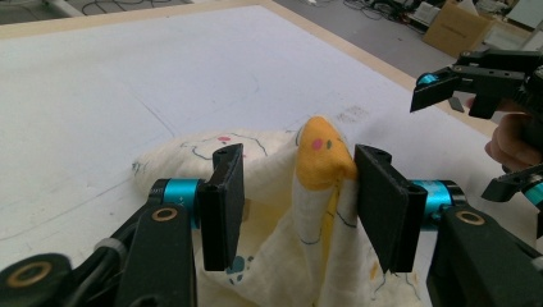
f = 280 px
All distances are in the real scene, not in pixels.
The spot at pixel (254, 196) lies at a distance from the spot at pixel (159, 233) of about 8.8 centimeters.
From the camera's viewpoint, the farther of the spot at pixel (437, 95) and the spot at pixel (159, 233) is the spot at pixel (437, 95).
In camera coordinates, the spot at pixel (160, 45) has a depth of 34.1 centimeters.
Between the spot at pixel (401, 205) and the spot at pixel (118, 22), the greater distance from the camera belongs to the spot at pixel (118, 22).
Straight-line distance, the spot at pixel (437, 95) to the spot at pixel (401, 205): 21.0 centimeters.
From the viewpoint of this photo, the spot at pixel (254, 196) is 14.7 centimeters away.
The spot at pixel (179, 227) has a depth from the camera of 6.3 centimeters.
